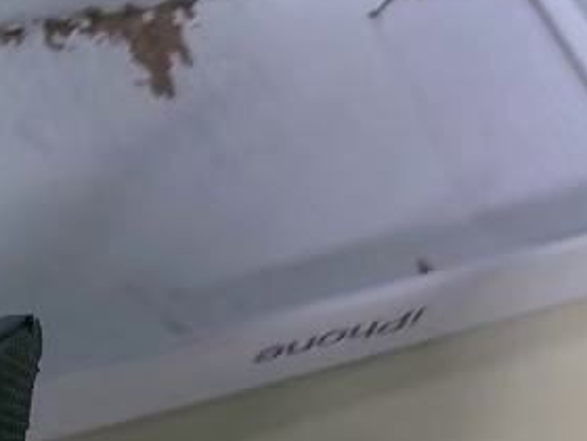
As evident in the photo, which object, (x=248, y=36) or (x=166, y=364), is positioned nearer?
(x=166, y=364)

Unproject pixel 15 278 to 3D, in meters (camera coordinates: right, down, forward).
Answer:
(-0.051, 0.011, 0.149)

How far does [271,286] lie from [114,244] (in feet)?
0.102

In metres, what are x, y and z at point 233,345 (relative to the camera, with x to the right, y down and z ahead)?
(-0.009, 0.019, 0.126)

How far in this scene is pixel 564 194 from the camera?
0.581 ft

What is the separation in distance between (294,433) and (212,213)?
48 millimetres

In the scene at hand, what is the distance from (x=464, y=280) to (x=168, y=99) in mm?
77

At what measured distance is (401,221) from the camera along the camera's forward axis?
16.8 cm

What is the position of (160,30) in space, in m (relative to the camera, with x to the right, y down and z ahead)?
(-0.030, -0.042, 0.188)

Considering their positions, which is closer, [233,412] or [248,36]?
[233,412]

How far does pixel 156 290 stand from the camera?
152 millimetres

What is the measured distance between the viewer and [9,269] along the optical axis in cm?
15.0

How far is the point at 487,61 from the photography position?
19.8cm

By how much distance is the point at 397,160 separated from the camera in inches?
7.00

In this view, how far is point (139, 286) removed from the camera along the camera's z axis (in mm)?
152

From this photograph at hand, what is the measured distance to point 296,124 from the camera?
0.179 m

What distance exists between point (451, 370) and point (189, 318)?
0.157ft

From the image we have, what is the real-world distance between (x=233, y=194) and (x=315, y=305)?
46 mm

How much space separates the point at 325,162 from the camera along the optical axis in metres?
0.175

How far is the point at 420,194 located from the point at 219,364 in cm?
6.4

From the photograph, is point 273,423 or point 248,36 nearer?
point 273,423
